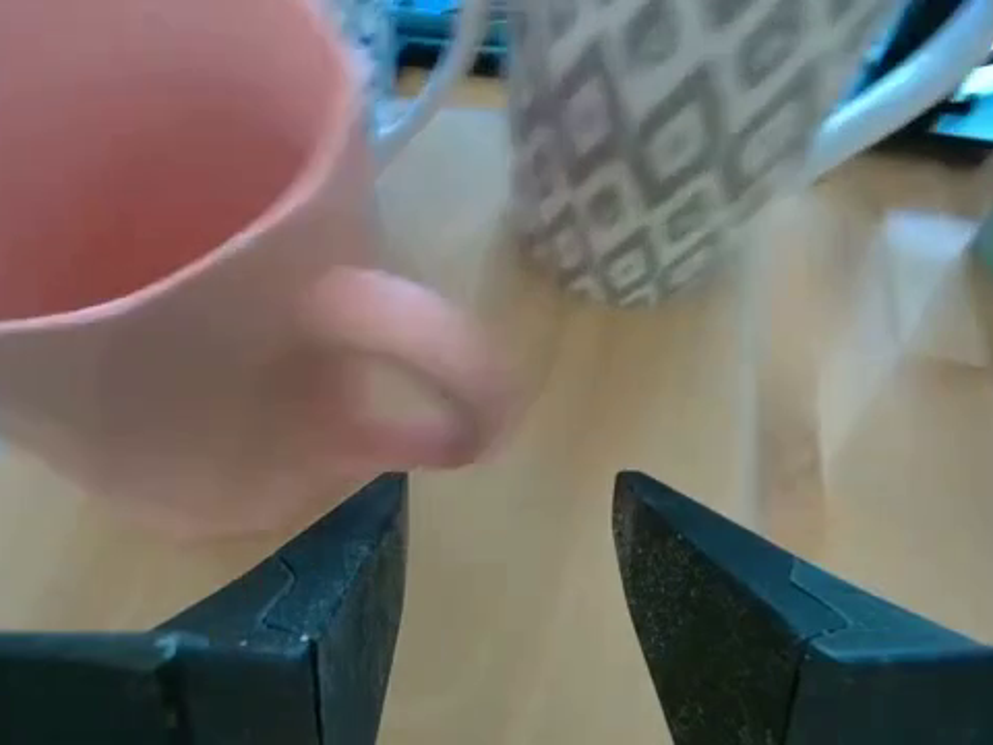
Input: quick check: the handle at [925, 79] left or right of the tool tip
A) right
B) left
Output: A)
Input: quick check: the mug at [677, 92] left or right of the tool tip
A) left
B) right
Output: B)
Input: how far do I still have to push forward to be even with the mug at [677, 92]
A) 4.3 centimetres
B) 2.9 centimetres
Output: A)
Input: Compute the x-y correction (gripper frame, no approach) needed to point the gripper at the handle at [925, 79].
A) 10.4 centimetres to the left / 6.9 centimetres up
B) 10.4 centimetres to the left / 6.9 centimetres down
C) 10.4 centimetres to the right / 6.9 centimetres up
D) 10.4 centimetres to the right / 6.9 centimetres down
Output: C)
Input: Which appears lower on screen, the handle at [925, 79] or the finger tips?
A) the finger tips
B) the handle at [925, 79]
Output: A)
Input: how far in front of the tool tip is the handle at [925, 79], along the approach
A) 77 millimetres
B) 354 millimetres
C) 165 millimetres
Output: A)
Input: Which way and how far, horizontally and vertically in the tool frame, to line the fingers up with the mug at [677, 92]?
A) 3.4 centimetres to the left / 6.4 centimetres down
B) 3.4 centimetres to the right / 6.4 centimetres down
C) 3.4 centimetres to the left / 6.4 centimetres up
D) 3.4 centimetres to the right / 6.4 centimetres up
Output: D)
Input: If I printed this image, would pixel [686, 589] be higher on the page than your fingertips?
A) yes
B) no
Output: B)
